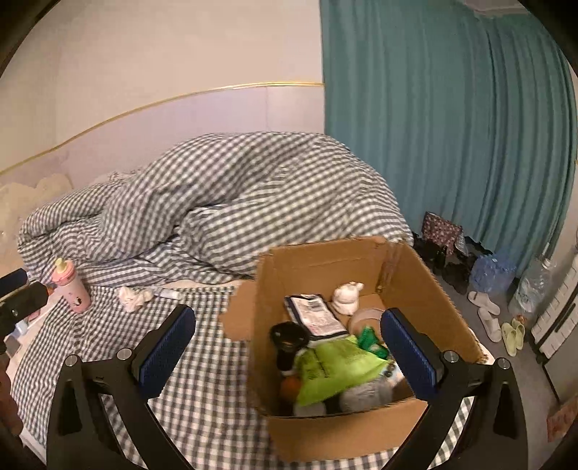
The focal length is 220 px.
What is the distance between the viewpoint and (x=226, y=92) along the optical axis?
1011mm

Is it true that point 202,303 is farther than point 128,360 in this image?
Yes

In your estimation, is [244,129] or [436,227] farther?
[436,227]

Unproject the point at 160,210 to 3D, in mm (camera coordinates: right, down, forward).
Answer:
(-286, -71, 437)

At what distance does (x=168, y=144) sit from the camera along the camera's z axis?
1116mm

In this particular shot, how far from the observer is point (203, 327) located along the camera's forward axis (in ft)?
1.341

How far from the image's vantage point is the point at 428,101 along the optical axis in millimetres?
1117

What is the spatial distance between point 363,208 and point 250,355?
40.2 cm

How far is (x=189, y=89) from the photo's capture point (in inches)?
38.05

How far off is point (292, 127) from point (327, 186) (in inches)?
33.68

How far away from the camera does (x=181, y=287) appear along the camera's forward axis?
1.708 ft

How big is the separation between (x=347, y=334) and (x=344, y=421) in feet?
0.664

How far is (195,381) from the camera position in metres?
0.299

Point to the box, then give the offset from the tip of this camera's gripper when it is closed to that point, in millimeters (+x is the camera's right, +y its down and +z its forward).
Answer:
[408,282], offset (201, 31, 205)

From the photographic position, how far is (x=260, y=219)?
1.478ft

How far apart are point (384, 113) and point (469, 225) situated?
1.395 metres

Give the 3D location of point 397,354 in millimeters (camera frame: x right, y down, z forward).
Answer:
(50, 51, 84)

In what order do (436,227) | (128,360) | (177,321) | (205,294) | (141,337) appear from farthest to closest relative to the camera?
(436,227), (205,294), (141,337), (177,321), (128,360)

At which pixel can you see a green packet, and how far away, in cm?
[332, 365], 21.7 cm
